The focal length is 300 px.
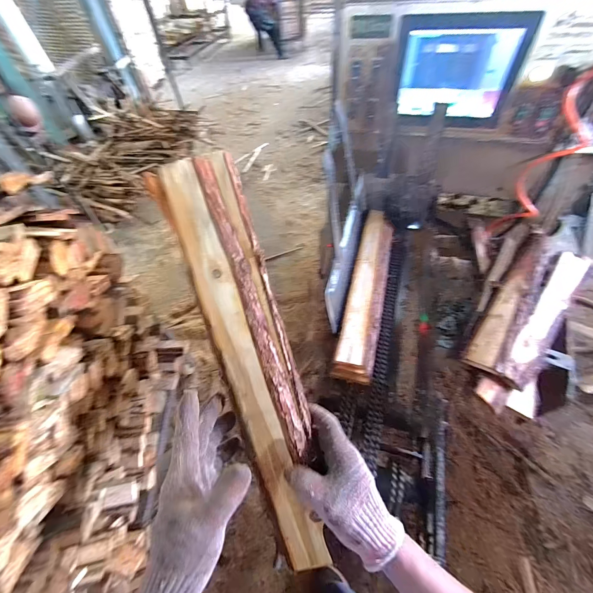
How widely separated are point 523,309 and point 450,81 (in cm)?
59.9

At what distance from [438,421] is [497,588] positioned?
95.4 cm

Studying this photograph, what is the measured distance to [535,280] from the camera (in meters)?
0.682

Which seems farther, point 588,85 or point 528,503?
point 528,503

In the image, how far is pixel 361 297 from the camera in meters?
0.725

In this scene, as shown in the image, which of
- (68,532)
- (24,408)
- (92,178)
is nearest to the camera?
(24,408)

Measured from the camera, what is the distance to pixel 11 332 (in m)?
0.562

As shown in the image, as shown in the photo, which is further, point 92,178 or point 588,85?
point 92,178

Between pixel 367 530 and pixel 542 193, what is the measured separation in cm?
100.8

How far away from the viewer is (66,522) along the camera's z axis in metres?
0.753

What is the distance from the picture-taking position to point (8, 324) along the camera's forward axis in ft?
1.825

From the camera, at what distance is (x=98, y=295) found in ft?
2.669

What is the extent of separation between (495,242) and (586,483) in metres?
1.158

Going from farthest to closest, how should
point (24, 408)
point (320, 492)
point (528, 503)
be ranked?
point (528, 503), point (24, 408), point (320, 492)

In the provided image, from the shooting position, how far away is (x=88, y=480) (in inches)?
34.86

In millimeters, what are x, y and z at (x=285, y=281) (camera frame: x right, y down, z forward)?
(-71, -101, 1956)

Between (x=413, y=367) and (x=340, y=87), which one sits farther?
(x=340, y=87)

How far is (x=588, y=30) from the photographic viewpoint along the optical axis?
0.595 m

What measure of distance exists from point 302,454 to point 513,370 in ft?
1.503

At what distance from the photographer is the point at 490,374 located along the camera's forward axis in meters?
0.559

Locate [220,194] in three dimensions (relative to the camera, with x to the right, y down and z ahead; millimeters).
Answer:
(-94, -126, 366)

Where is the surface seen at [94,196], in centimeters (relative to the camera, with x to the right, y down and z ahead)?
(-153.3, -76.0, 224.2)

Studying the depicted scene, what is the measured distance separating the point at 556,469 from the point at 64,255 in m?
1.916
